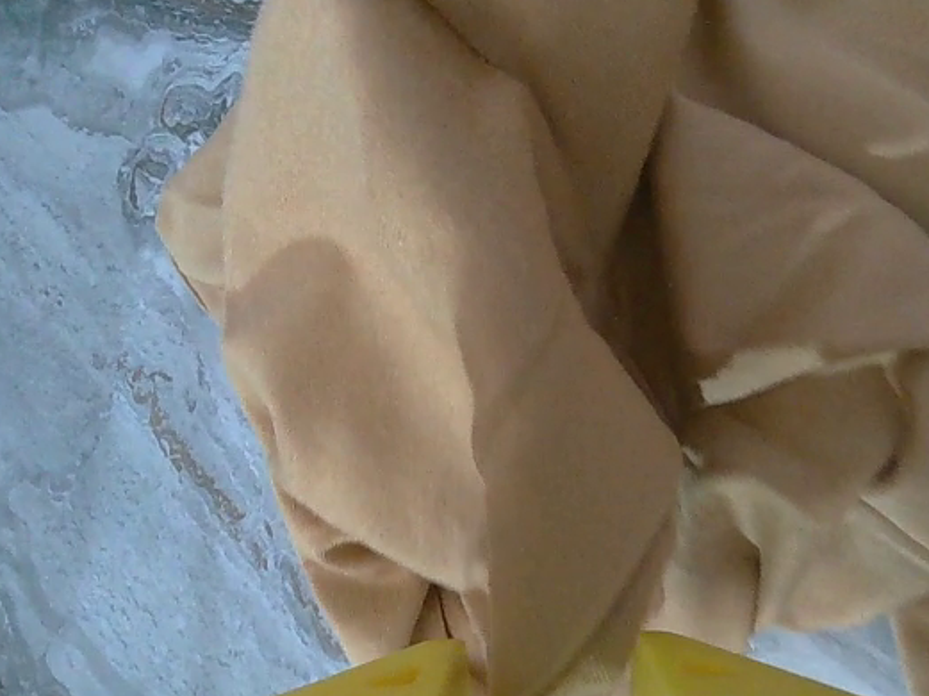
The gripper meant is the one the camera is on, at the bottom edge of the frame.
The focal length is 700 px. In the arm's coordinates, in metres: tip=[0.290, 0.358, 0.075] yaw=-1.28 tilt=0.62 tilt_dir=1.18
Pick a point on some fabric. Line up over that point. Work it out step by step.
Fabric: at (641, 302)
Going straight down, the gripper lands at: (682, 562)
Offset right in the image ≈ 0.005 m (measured in the arm's xy plane; from this camera angle, the point appears left of the landing spot)
Offset up in the image ≈ 0.050 m
Image right, in the arm's axes = (cos(yaw), sin(yaw)) = (cos(-1.28), sin(-1.28)) = (0.287, -0.958)
Image up, in the arm's axes = (-sin(yaw), cos(yaw)) = (0.958, 0.287)
Move = offset right × image right + offset up × image up = 0.005 × (0.287, -0.958) + 0.050 × (0.958, 0.287) = (0.049, 0.010) m
New position = tip + move = (0.290, 0.358) + (0.049, 0.010) = (0.339, 0.368) m
Length of the move = √(0.049² + 0.010²) = 0.050 m
Lined up to begin with (within 0.02 m)? 0.050 ≥ 0.02, so no
